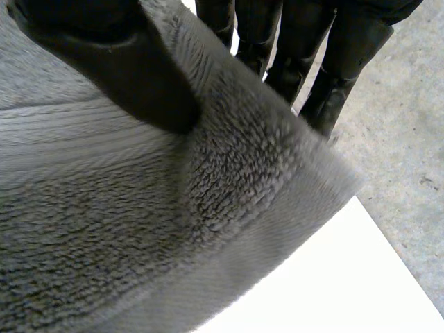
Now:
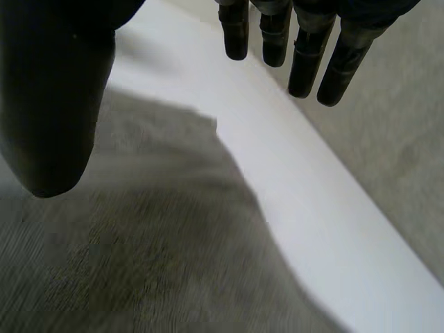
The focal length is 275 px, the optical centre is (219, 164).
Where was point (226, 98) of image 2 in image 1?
out of view
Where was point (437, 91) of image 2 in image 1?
out of view
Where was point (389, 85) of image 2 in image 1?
out of view
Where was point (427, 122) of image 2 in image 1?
out of view
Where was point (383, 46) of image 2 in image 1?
out of view
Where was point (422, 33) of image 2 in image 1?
out of view
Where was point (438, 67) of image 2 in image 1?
out of view
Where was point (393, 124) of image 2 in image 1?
out of view
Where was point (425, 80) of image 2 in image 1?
out of view
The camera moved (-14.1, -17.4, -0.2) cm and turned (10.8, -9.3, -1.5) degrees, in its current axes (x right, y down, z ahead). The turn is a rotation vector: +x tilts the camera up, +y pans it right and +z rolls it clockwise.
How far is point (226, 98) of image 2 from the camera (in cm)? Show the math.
Match in image 1: out of view, so can't triangulate
Depth by eye ≈ 50.8 cm
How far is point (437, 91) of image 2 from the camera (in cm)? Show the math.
Match in image 1: out of view, so can't triangulate
Depth by eye ≈ 50.5 cm
